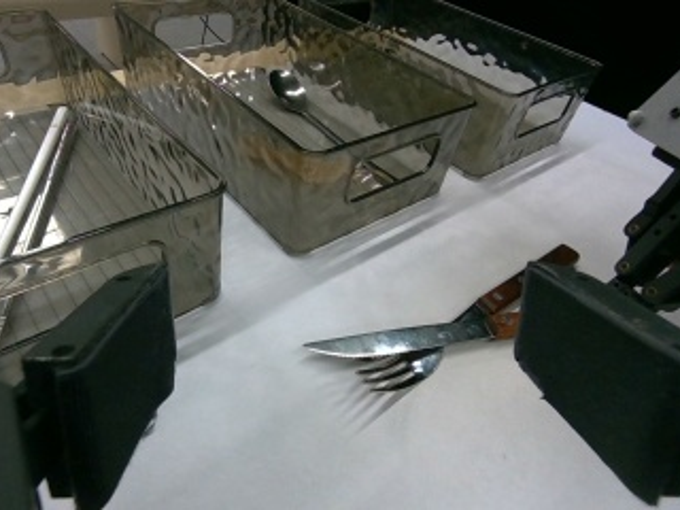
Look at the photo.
Which one is closer to the lens, the spot at 485,287 or the spot at 387,445, in this image?
the spot at 387,445
Which one is closer to the lens, the spot at 287,489 or the spot at 228,37, in this image?
the spot at 287,489
Which one is closer to the lens, the spot at 202,241 or the spot at 587,360, in this image?
the spot at 587,360
What is the Euclidean distance between the spot at 287,489 and the spot at 587,360?
about 15.1 centimeters
How far away does the spot at 62,54 sit from the point where this was shot?
about 32.6 centimeters
